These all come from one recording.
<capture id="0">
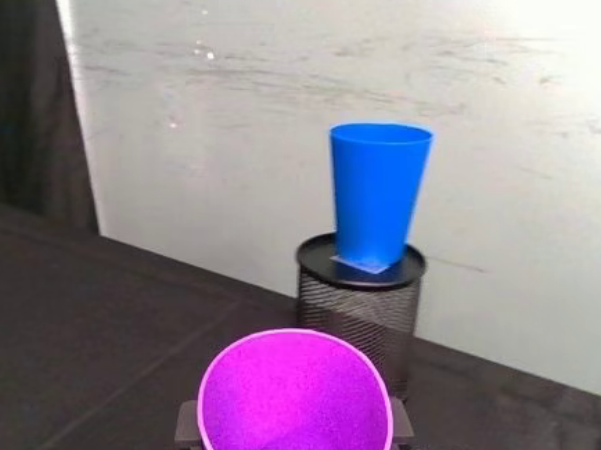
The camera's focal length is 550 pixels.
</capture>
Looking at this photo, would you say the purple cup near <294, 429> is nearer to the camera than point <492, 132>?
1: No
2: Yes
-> 2
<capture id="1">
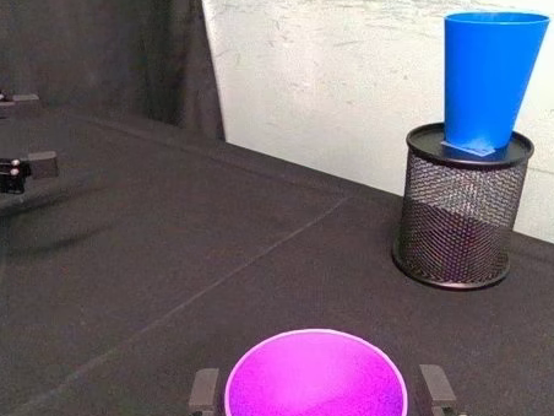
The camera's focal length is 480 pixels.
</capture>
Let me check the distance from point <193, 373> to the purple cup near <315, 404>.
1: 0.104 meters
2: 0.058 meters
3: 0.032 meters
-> 1
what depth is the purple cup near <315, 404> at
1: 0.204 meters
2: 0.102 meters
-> 1
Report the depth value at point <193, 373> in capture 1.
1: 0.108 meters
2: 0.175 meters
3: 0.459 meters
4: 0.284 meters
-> 4
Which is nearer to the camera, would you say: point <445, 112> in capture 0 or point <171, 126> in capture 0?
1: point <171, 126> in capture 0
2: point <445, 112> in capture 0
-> 2
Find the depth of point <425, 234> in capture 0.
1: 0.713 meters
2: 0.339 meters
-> 1
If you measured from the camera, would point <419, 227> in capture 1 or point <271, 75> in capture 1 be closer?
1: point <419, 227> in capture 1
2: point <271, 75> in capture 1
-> 1
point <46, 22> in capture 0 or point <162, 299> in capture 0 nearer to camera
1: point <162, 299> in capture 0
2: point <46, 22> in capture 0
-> 1
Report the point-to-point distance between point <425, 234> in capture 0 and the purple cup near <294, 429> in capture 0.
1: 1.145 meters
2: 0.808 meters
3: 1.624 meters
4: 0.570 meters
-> 4
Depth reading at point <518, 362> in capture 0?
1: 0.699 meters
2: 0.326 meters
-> 1
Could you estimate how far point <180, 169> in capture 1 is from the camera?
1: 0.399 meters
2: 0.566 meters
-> 2
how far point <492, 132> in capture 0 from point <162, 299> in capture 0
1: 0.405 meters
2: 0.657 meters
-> 1
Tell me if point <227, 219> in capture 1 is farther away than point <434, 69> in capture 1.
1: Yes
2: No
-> 2
